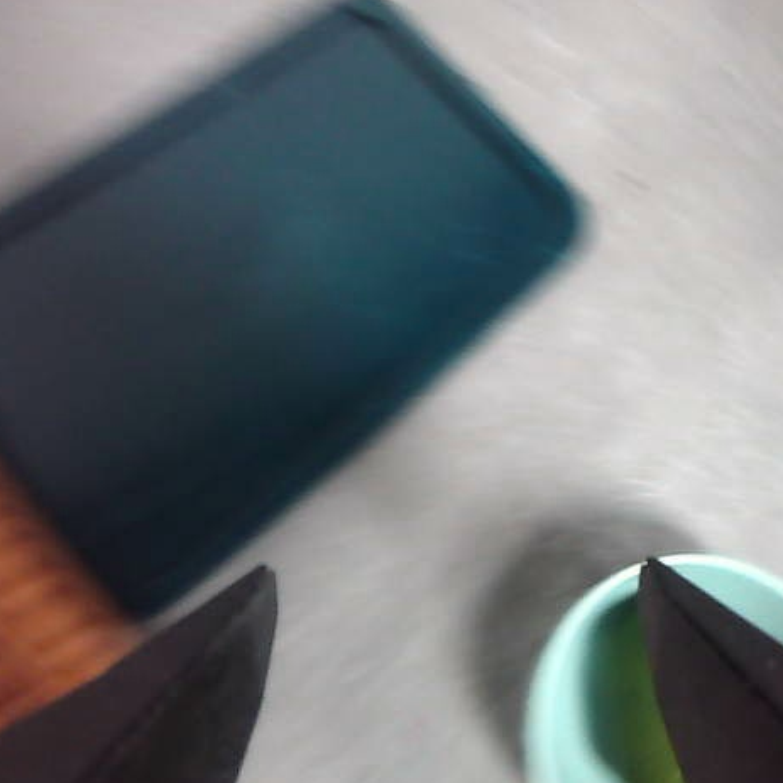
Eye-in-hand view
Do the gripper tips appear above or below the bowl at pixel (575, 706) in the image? above
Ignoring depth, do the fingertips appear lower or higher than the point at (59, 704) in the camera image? higher
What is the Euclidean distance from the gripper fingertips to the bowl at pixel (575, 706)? 20.1 centimeters
